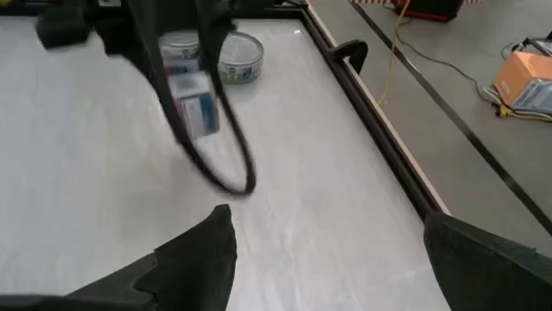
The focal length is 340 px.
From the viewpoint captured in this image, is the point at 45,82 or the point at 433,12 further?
the point at 433,12

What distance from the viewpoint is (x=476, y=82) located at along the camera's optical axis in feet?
7.00

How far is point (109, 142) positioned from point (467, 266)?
15.47 inches

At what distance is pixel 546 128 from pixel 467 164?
2.547 feet

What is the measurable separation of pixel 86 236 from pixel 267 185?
178 mm

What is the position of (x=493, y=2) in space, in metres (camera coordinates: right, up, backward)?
(2.050, 1.443, -3.063)

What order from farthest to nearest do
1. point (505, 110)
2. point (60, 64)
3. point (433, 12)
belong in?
point (433, 12) → point (505, 110) → point (60, 64)

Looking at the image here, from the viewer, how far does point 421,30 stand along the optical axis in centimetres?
248.8

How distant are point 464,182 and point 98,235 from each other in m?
1.63

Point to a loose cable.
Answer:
[223, 163]

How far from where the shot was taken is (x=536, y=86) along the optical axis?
184.2 centimetres

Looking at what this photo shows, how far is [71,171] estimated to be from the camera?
0.36m

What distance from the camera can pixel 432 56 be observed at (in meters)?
2.27

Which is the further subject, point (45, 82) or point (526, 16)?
point (526, 16)

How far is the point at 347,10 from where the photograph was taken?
2.52 meters

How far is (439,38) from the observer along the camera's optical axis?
2.45 m

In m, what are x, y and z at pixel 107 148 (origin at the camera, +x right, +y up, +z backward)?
(-0.183, 0.008, -0.387)

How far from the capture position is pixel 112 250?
1.025 feet
